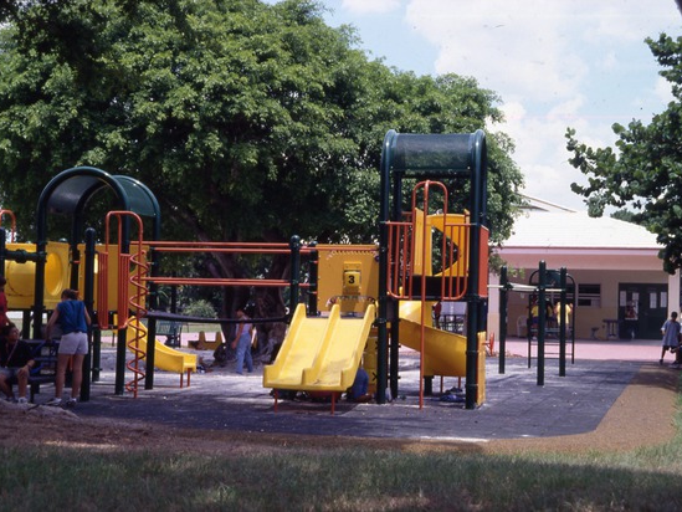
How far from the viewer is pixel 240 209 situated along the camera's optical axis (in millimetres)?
23624

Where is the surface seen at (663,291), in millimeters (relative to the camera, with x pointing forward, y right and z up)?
(46665, 13902, -1524)

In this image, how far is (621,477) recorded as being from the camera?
25.1 feet

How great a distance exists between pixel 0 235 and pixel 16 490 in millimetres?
8686

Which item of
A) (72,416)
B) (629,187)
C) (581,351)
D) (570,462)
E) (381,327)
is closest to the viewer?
(570,462)

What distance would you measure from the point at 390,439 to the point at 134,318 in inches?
260

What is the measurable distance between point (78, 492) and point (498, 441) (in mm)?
5735

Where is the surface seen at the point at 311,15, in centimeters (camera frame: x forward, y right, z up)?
(2506, -69, 553)

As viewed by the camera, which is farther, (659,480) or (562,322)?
(562,322)

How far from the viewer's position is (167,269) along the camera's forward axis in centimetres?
2903

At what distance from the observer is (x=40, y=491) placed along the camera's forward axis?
6.97 m

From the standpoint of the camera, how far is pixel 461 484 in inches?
288

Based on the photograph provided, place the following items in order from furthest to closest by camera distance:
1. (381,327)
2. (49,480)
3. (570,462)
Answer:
(381,327)
(570,462)
(49,480)

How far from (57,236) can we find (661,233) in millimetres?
13531

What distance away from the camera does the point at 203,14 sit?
76.3ft

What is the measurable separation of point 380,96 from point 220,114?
4.65 m

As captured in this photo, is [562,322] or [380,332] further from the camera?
[562,322]

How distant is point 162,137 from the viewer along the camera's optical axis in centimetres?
2217

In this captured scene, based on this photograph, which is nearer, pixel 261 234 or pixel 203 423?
pixel 203 423

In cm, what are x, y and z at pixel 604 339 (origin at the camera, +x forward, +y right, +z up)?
(4682, 1137, -362)

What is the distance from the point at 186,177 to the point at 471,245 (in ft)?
29.3

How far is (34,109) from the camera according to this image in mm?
22052

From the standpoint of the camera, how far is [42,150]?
74.5 ft
